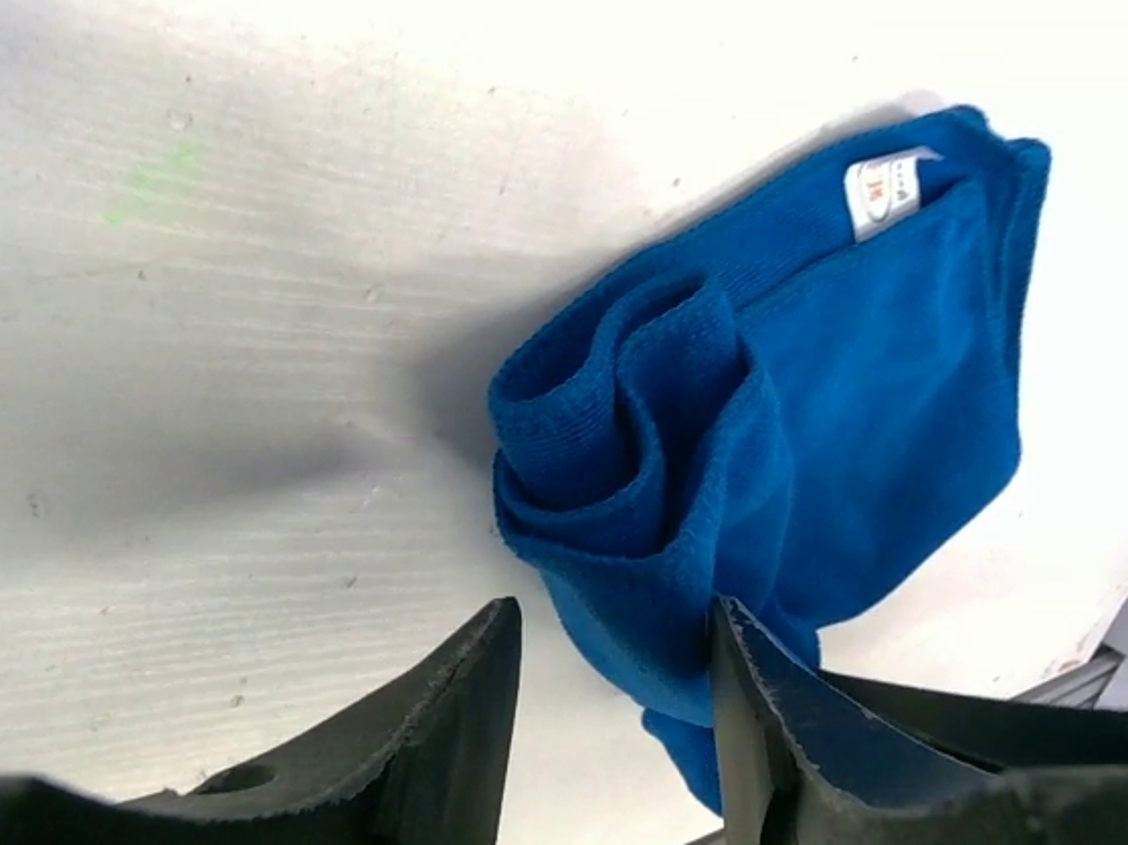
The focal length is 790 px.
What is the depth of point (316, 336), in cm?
14.9
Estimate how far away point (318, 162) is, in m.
0.136
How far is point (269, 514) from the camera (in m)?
0.161
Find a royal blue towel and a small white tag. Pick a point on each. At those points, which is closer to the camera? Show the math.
Royal blue towel: at (765, 413), depth ≈ 18.9 cm
Small white tag: at (882, 186), depth ≈ 21.2 cm
Depths: 18.9 < 21.2
Closer to the camera: royal blue towel
